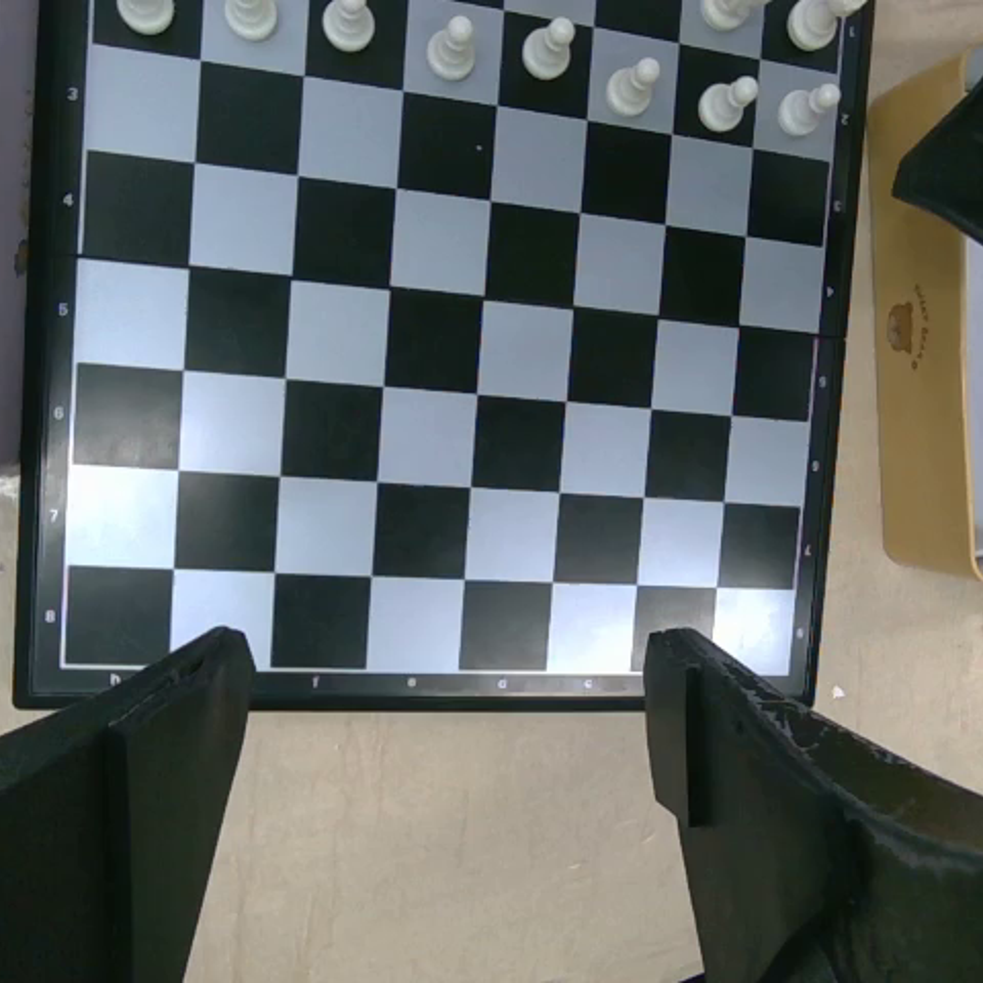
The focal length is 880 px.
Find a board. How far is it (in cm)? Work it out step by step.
Position in the image: (439, 312)
Endpoints: (29, 353), (842, 353)
Span in pixels = 842 − 29 = 813 px
Real span ≈ 27.8 cm
Depth = focal length × real span / span in pixels = 880 × 27.8 / 813 = 30.1 cm
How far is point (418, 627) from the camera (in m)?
0.30
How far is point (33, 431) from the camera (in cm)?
26.9
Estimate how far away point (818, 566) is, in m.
0.33
